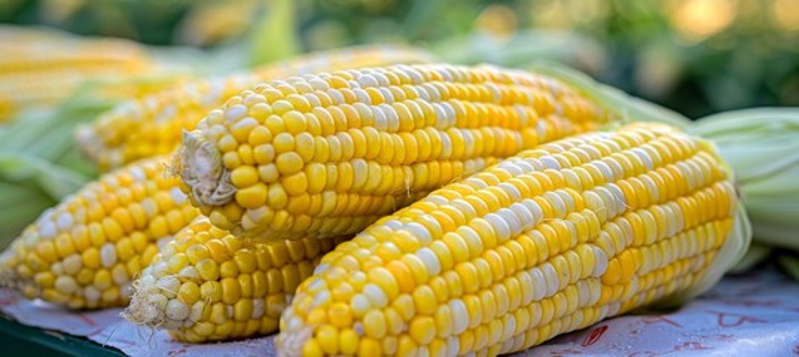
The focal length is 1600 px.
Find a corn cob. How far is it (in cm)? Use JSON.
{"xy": [365, 142], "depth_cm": 54.7}
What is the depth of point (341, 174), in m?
0.540
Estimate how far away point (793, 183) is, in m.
0.685
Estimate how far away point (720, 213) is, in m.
0.626
